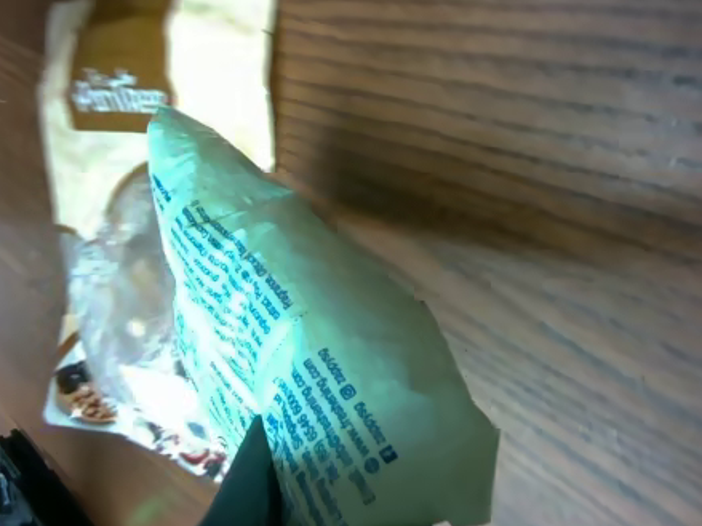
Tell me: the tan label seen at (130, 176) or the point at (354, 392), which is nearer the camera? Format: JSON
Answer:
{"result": "point at (354, 392)"}
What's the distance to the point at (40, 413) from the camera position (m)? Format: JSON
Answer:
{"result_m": 0.434}
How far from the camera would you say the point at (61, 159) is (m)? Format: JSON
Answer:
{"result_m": 0.233}
